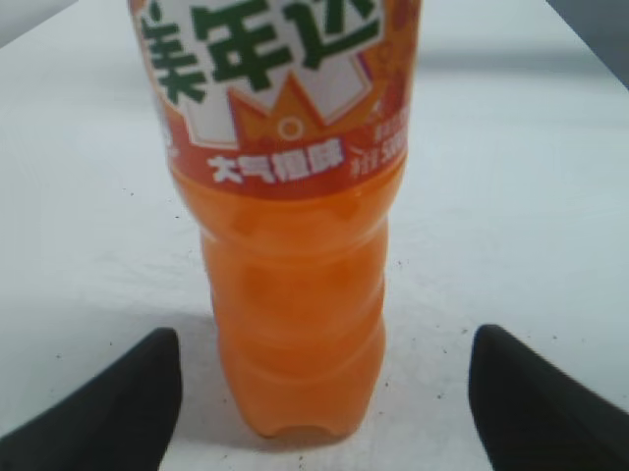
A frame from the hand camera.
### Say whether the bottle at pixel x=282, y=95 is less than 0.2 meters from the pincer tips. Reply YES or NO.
YES

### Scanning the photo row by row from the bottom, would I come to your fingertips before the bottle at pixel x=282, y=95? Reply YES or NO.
YES

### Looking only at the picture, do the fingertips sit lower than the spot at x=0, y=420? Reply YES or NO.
NO

